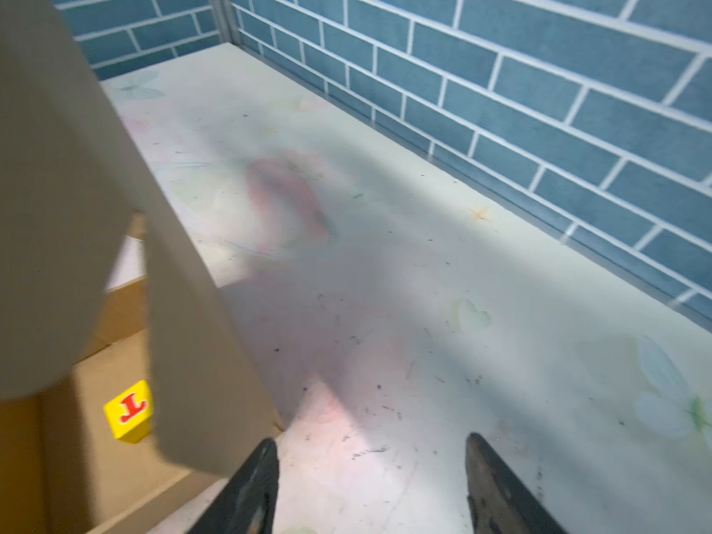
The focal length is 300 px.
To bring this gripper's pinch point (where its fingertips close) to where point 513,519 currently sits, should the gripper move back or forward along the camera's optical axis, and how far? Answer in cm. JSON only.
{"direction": "back", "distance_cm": 3.2}

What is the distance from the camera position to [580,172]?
1.065 ft

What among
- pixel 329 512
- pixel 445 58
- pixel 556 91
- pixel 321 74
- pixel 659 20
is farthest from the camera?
pixel 321 74

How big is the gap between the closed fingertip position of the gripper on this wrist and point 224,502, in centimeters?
4.1

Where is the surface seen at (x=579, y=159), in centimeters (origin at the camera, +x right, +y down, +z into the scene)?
(24.0, -10.8, 32.0)

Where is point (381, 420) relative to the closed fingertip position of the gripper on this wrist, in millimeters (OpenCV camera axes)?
(18, 61, 143)

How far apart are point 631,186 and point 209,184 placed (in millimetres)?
480

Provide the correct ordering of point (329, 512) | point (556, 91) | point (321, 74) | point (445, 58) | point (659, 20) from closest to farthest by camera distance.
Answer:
point (329, 512) < point (659, 20) < point (556, 91) < point (445, 58) < point (321, 74)

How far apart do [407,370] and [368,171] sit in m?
0.26

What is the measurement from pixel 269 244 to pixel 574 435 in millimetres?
328

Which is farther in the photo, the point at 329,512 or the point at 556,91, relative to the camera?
the point at 556,91

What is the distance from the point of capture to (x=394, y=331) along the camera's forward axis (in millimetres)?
280

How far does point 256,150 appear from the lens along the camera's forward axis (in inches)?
17.64

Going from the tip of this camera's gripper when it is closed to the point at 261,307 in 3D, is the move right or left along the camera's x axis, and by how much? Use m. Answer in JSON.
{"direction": "left", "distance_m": 0.094}

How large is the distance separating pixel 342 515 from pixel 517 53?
42.3 centimetres

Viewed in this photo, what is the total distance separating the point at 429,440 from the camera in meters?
0.23

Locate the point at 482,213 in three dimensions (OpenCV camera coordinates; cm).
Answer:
(15.7, -6.1, 37.1)

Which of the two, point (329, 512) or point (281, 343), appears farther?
point (281, 343)

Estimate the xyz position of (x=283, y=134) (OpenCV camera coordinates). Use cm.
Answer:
(-11.0, -18.8, 47.2)

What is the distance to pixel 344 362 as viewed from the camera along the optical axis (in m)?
0.26

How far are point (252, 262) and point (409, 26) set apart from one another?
1.110ft

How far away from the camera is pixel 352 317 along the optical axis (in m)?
0.29

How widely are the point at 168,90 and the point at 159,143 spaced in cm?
15.7

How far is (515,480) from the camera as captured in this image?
71 millimetres

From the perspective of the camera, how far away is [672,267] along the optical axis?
303 millimetres

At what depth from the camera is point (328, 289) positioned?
0.31m

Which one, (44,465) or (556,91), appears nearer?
(44,465)
